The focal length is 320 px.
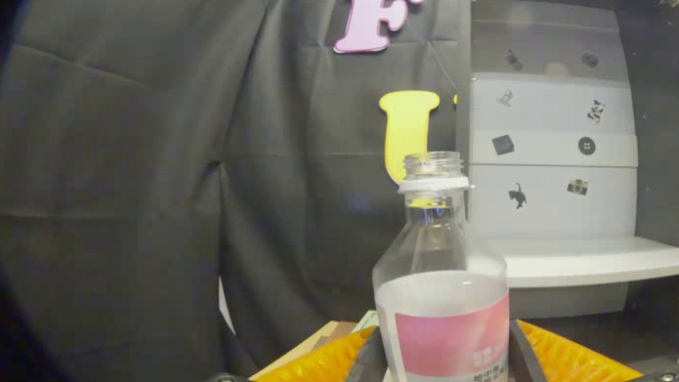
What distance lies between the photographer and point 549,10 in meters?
0.52

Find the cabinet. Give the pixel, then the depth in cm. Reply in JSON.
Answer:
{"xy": [576, 108], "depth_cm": 49.9}

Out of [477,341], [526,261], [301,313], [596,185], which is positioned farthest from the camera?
[301,313]

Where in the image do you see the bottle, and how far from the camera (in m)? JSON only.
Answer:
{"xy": [443, 323], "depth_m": 0.103}

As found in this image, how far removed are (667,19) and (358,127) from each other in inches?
32.66

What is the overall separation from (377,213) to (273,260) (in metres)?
0.38

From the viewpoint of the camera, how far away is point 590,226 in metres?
0.48

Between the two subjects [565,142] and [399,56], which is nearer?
[565,142]

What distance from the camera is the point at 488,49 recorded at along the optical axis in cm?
59.0

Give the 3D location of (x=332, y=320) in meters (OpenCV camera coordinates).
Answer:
(-0.050, 0.453, 0.906)

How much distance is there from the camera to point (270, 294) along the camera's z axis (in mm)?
963

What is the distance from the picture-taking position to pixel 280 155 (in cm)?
94.4

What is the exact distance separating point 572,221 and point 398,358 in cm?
59.0

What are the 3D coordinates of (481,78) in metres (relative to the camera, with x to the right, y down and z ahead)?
(0.300, -0.286, 0.596)

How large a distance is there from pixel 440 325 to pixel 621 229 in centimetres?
64.2

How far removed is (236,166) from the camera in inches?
38.96

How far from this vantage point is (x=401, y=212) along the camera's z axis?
81.6 cm

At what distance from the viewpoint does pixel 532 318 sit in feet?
1.67

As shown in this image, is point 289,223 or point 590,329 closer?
point 590,329
